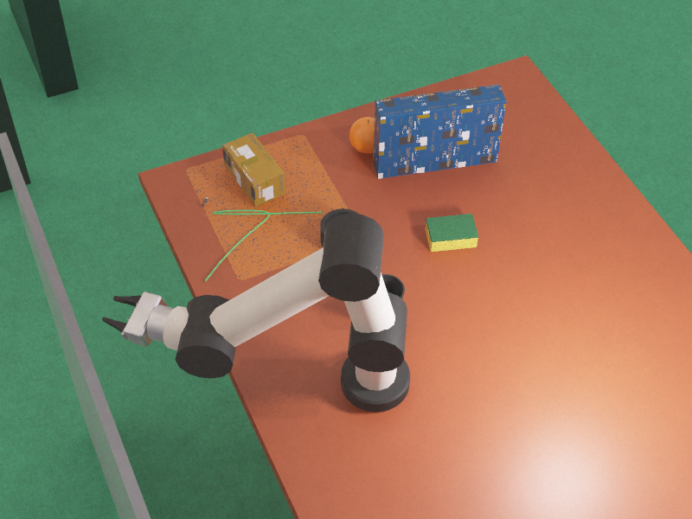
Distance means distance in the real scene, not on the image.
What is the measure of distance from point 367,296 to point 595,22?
2740mm

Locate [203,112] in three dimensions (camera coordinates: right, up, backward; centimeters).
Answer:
(-49.1, 50.6, -398.6)

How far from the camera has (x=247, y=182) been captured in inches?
96.69

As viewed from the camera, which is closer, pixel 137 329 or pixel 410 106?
pixel 137 329

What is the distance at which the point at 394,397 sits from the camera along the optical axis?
2.142m

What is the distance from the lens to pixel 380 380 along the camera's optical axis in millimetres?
2123

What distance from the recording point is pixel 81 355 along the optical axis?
1.980 metres

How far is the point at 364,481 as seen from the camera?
6.788ft

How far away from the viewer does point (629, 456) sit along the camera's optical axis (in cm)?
210.7

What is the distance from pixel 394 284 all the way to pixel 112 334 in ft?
4.527

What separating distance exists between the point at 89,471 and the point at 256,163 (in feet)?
3.653

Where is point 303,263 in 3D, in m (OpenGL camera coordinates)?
(-0.071, -0.006, -1.918)

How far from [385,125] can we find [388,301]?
550mm

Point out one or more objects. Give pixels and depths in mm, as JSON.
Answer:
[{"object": "sponge", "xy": [451, 232], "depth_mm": 2396}]

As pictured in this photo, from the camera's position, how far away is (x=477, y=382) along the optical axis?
220.5cm

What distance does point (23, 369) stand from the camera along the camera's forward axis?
3.305m

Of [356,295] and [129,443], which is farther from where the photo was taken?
[129,443]

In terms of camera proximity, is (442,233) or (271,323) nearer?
(271,323)
